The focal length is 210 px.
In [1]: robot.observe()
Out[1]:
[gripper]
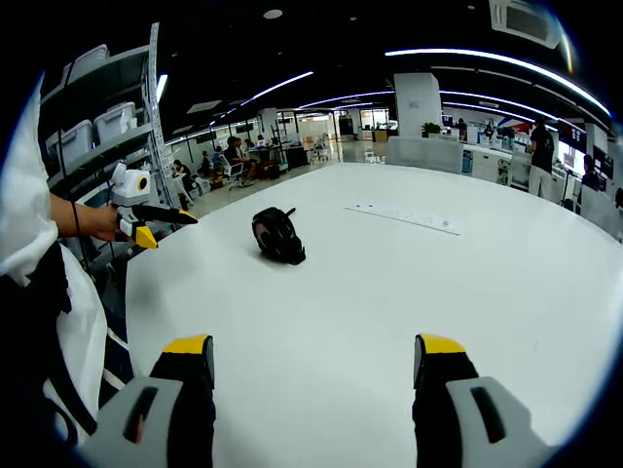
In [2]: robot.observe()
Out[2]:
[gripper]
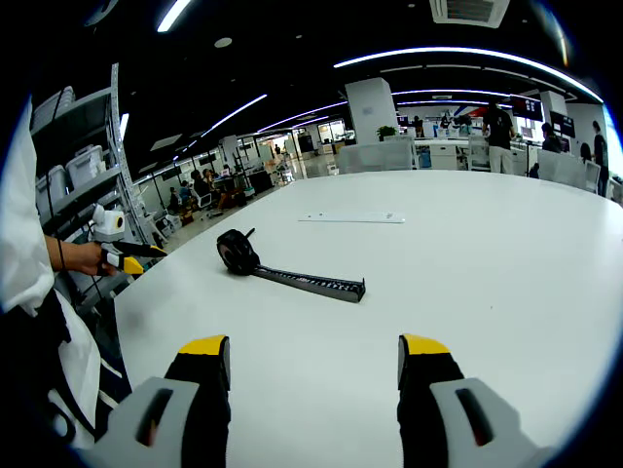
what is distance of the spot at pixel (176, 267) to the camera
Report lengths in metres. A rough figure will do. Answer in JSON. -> {"estimate_m": 0.5}
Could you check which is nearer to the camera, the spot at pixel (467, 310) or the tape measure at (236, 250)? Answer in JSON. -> {"estimate": "spot at pixel (467, 310)"}
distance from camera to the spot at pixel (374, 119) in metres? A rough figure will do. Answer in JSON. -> {"estimate_m": 4.3}
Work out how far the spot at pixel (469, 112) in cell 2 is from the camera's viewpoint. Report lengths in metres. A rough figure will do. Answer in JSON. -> {"estimate_m": 3.8}
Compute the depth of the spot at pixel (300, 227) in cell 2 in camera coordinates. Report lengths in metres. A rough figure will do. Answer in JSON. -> {"estimate_m": 0.5}
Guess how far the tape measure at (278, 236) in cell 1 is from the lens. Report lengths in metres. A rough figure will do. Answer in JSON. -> {"estimate_m": 0.3}
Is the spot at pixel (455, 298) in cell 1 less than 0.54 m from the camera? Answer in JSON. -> {"estimate": true}
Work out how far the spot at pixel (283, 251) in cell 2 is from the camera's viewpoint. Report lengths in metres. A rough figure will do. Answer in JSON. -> {"estimate_m": 0.4}
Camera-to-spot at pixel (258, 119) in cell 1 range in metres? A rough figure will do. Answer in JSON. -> {"estimate_m": 5.2}
